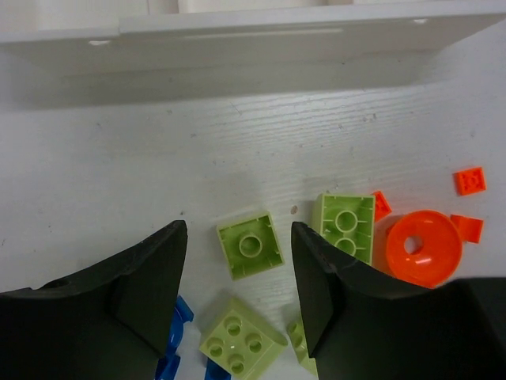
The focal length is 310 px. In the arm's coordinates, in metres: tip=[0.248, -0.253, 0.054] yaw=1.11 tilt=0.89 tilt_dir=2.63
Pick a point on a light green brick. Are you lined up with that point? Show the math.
Light green brick: pixel (241, 342)
Going straight down, the gripper lands at: (241, 222)
Offset right in the image ≈ -0.001 m
Offset up in the image ≈ -0.071 m
Image right, in the arm's axes = (cos(yaw), sin(yaw)) = (cos(1.11), sin(1.11)) = (0.445, 0.896)
Image up, in the arm's axes = (-sin(yaw), cos(yaw)) = (-0.896, 0.445)
Move = offset right · image right + offset up · image up = -0.001 · (0.445, 0.896) + (-0.071) · (-0.896, 0.445) = (0.063, -0.032) m
Target = tip + move = (0.248, -0.253) + (0.063, -0.032) = (0.311, -0.285) m
Length of the move = √(0.063² + (-0.032)²) = 0.071 m
Lined up (within 0.02 m)? 0.071 ≥ 0.02, so no
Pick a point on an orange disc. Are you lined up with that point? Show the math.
Orange disc: pixel (432, 260)
Going straight down, the gripper lands at: (241, 222)
Offset right in the image ≈ 0.119 m
Offset up in the image ≈ -0.027 m
Image right, in the arm's axes = (cos(yaw), sin(yaw)) = (cos(1.11), sin(1.11)) = (0.445, 0.896)
Image up, in the arm's axes = (-sin(yaw), cos(yaw)) = (-0.896, 0.445)
Move = offset right · image right + offset up · image up = 0.119 · (0.445, 0.896) + (-0.027) · (-0.896, 0.445) = (0.077, 0.095) m
Target = tip + move = (0.248, -0.253) + (0.077, 0.095) = (0.325, -0.158) m
Length of the move = √(0.077² + 0.095²) = 0.122 m
Lined up (within 0.02 m)? 0.122 ≥ 0.02, so no
